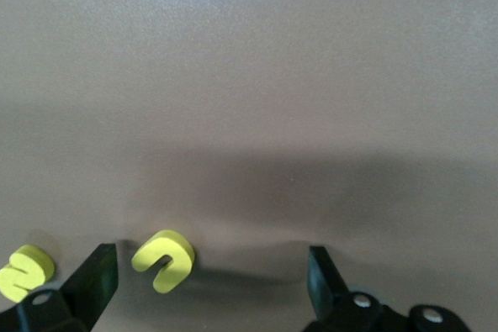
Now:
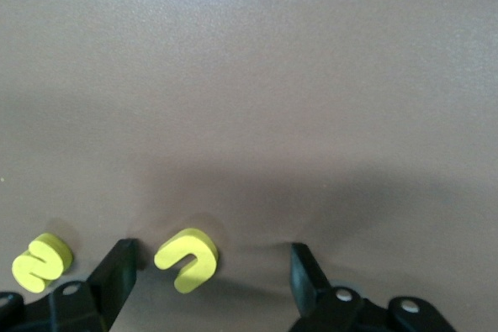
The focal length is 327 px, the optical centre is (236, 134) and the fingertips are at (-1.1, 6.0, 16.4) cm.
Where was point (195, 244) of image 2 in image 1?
[170, 245]
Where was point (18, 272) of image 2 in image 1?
[1, 285]
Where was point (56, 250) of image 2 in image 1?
[37, 260]
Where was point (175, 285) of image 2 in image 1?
[154, 285]
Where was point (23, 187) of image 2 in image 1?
[0, 201]
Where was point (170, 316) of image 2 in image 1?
[156, 314]
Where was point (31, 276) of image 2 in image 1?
[15, 288]
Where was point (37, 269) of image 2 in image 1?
[20, 280]
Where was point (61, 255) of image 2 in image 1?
[42, 265]
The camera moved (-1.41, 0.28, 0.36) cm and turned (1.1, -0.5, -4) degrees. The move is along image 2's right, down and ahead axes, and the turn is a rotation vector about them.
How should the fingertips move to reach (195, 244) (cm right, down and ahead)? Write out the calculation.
In image 1: (170, 245)
Lens distortion: small
Corrected for the turn = (170, 245) rotated by (-1.1, 0.5, 4) degrees = (165, 247)
Shift in x = 165 − 195 = -30 px
Pixels from centre = 165 − 236 = -71 px
Depth = (focal length × move right − pixels from centre × move ahead) / shift = (327 × (-1.41) − (-71) × 0.36) / (-30) = (-461.07 − (-25.56)) / (-30) = -435.51 / (-30) = 14.5 cm
Right of the camera = (x − centre x) × depth / focal length = (195 − 236) × 14.5 / 327 = -1.8 cm
Down from the camera = (y − centre y) × depth / focal length = (244 − 134) × 14.5 / 327 = 4.9 cm
From the fingertips = (right, down, depth) − fingertips = (-1.8, 4.9, 14.5) − (-1.1, 6.0, 16.4) = (-0.7, -1.1, -1.9) cm
Would the fingertips close on that exact spot? maybe
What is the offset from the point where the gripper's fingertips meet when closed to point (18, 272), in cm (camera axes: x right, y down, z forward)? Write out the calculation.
In image 1: (1, 285)
Lens distortion: small
Corrected for the turn = (1, 285) rotated by (-1.1, 0.5, 4) degrees = (-7, 275)
Shift in x = -7 − 18 = -25 px
Pixels from centre = -7 − 236 = -243 px
Depth = (focal length × move right − pixels from centre × move ahead) / shift = (327 × (-1.41) − (-243) × 0.36) / (-25) = (-461.07 − (-87.48)) / (-25) = -373.59 / (-25) = 14.9 cm
Right of the camera ≈ -10.1 cm
Down from the camera ≈ 6.4 cm
From the fingertips = (right, down, depth) − fingertips = (-10.1, 6.4, 14.9) − (-1.1, 6.0, 16.4) = (-9.0, 0.4, -1.5) cm
Would the fingertips close on that exact spot? no
